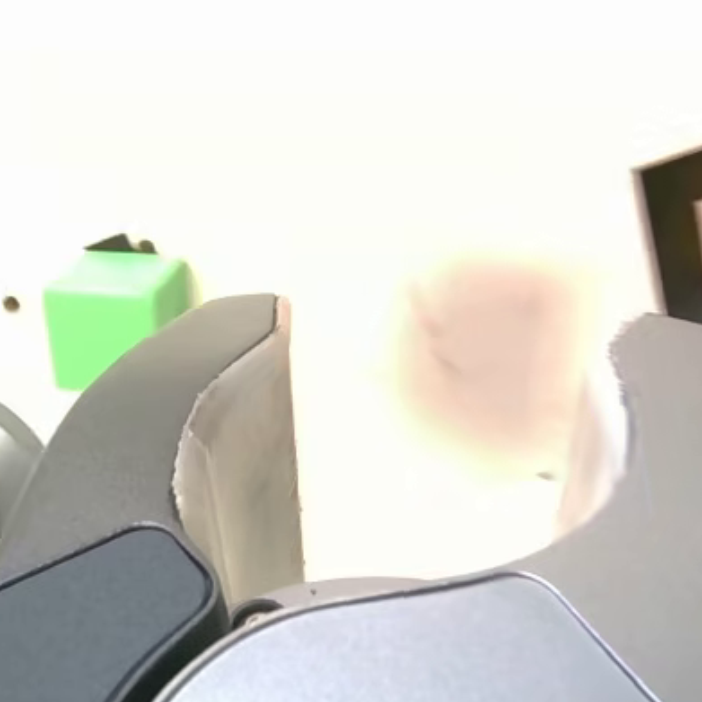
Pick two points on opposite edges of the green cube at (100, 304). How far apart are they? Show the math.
True span: about 5.0 cm
Edges: (49, 344), (162, 258)
Span in pixels = sqrt((162 - 49)^2 + (344 - 258)^2) = 142 px
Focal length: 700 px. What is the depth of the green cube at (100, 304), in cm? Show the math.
Distance from the camera = focal length * true span / span in pixels = 700 * 5.0 / 142 = 24.6 cm
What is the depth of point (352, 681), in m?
0.06
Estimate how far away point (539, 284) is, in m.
0.25
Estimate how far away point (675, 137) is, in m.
0.22
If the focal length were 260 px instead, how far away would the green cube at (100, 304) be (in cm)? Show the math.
Distance from the camera = focal length * true span / span in pixels = 260 * 5.0 / 142 = 9.2 cm
